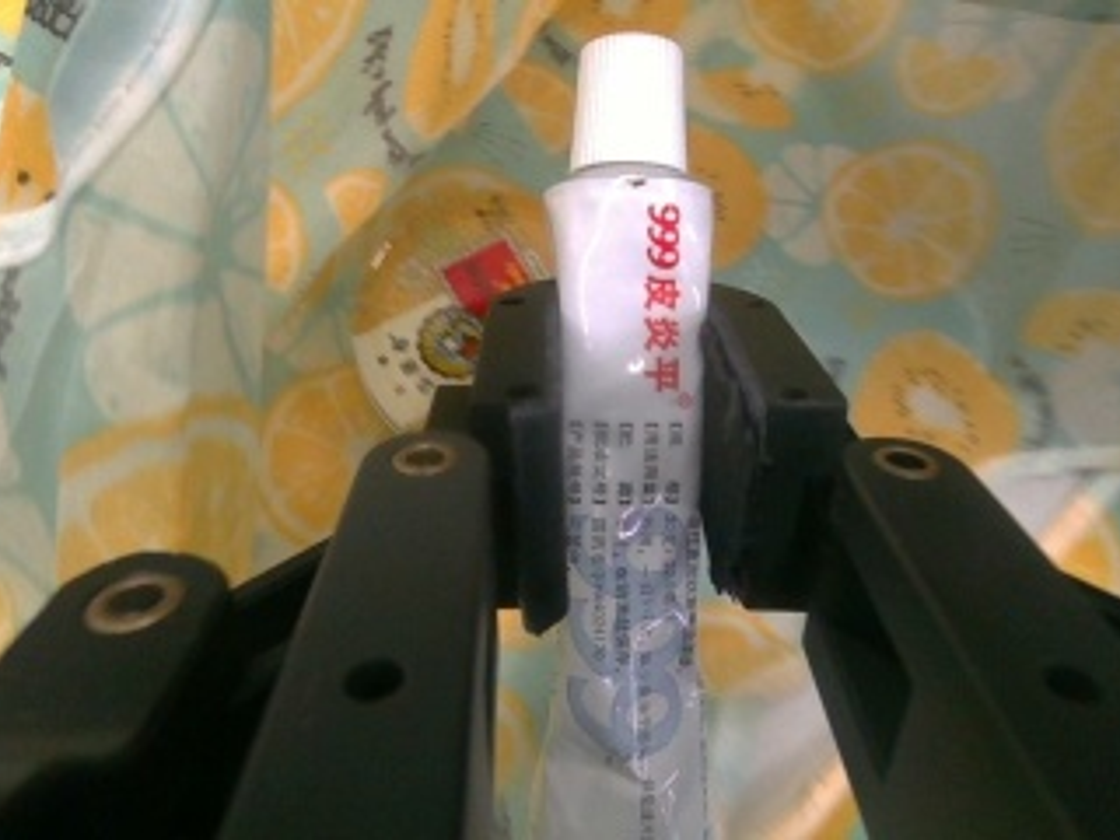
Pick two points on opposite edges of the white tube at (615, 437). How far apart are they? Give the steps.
True size: about 1.6 cm
Edges: (560, 437), (700, 438)
Size in the image = sqrt((700 - 560)^2 + (438 - 437)^2) = 140 px
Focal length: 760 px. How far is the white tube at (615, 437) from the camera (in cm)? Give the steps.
Depth = focal length * true size / size in the image = 760 * 1.6 / 140 = 8.7 cm
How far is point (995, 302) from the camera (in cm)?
21.5
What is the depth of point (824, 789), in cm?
19.1
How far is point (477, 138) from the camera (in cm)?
22.0
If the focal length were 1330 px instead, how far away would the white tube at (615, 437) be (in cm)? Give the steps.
Depth = focal length * true size / size in the image = 1330 * 1.6 / 140 = 15.2 cm
